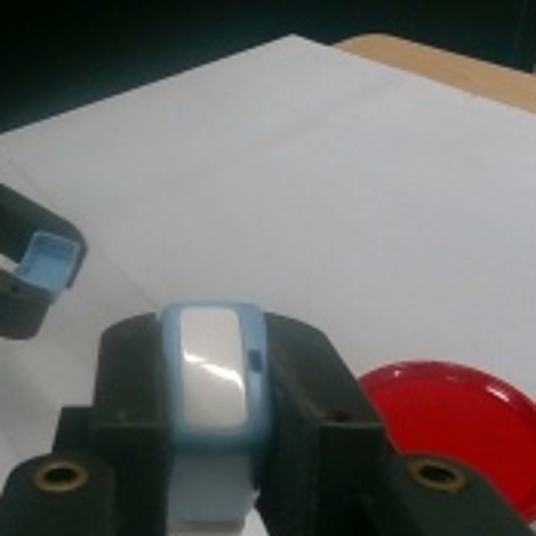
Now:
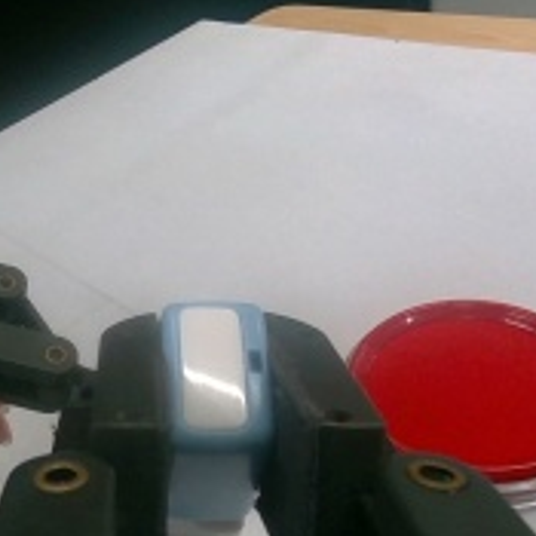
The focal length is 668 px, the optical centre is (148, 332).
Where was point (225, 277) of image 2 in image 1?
[249, 293]
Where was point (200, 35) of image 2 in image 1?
[286, 49]
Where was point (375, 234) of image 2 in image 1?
[397, 282]
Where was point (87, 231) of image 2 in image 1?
[134, 222]
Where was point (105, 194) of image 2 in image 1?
[160, 190]
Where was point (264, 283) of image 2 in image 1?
[283, 306]
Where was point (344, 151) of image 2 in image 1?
[392, 196]
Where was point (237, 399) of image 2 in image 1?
moved
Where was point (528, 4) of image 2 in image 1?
out of view
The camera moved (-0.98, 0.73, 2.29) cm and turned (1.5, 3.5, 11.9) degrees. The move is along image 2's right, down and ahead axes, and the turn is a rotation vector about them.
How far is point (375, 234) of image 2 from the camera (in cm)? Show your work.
Match in image 1: (397, 282)
Lens distortion: small
With the camera's turn undone = (397, 282) rotated by (-1.5, -3.5, -11.9) degrees = (338, 255)
Parallax in x = 338 - 375 = -37 px
Pixels from centre = 338 - 148 = 190 px
Depth = (focal length * move right - pixels from centre * move ahead) / parallax = (668 * (-0.98) - 190 * 2.29) / (-37) = (-654.64 - 435.1) / (-37) = -1089.74 / (-37) = 29.5 cm
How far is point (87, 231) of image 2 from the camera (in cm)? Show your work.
Match in image 1: (134, 222)
Lens distortion: small
With the camera's turn undone = (134, 222) rotated by (-1.5, -3.5, -11.9) degrees = (73, 249)
Parallax in y = 249 - 231 = 18 px
Pixels from centre = 249 - 332 = -83 px
Depth = (focal length * move down - pixels from centre * move ahead) / parallax = (668 * 0.73 - (-83) * 2.29) / 18 = (487.64 - (-190.07)) / 18 = 677.71 / 18 = 37.7 cm
